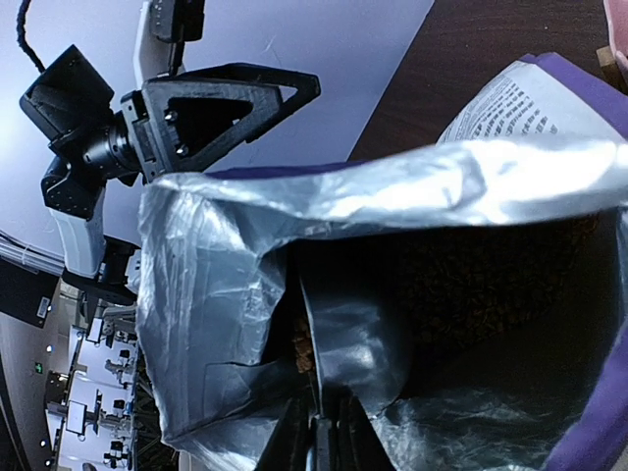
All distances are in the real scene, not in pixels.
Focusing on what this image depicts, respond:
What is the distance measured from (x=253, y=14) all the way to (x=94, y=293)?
20.30 inches

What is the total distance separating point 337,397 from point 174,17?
227 millimetres

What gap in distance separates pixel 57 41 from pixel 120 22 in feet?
0.389

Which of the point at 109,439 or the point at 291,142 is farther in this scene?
the point at 109,439

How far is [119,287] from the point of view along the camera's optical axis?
1.435 ft

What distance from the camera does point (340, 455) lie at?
0.061 m

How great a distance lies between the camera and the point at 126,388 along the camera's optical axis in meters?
2.825

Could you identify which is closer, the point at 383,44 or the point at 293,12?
the point at 293,12

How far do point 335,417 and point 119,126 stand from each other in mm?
241

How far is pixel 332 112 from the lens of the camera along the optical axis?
573 mm

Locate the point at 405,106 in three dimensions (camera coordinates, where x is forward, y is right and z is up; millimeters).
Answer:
(484, 136, 198)

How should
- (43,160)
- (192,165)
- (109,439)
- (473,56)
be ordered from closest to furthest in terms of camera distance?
(192,165), (473,56), (43,160), (109,439)

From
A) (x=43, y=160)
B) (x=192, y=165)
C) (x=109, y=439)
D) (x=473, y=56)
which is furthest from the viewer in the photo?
(x=109, y=439)

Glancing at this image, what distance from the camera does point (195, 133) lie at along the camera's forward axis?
18.0cm

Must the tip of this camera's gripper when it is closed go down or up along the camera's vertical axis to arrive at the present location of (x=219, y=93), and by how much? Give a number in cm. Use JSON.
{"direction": "up", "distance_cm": 12.7}

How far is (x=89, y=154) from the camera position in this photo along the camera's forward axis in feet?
0.756

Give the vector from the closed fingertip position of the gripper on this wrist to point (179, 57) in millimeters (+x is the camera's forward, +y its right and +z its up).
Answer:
(105, -100, 178)

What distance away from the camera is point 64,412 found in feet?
7.195

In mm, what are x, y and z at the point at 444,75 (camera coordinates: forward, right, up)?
(424, 182, 230)

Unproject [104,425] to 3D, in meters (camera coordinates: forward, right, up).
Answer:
(2.318, -2.018, -1.807)

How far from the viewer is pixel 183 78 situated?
0.156 m

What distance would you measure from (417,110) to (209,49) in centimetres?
35.0

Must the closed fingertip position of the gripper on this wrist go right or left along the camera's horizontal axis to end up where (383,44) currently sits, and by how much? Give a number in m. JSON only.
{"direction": "right", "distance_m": 0.115}

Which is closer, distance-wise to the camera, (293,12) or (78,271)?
(78,271)

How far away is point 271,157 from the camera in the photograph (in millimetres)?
584

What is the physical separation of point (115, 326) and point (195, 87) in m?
1.290

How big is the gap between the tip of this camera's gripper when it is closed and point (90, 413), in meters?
3.548
